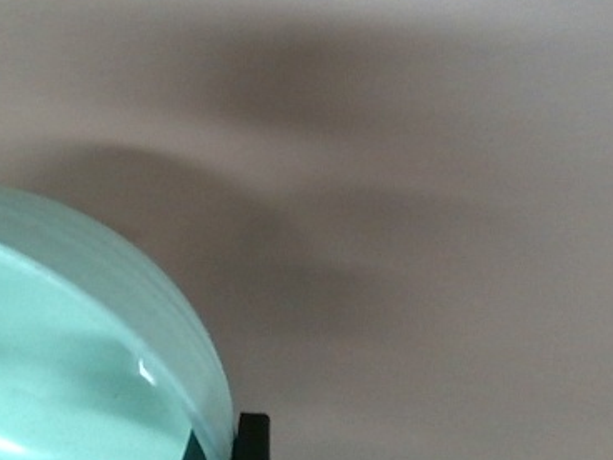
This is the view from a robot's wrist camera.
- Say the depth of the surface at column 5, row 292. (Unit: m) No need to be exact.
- 0.17 m
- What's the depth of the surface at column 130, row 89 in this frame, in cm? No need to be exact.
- 22 cm
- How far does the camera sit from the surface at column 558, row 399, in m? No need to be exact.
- 0.25 m
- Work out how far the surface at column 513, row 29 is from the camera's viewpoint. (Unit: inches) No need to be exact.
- 8 in
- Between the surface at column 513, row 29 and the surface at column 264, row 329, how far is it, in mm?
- 139 mm
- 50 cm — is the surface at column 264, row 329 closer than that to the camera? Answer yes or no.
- yes
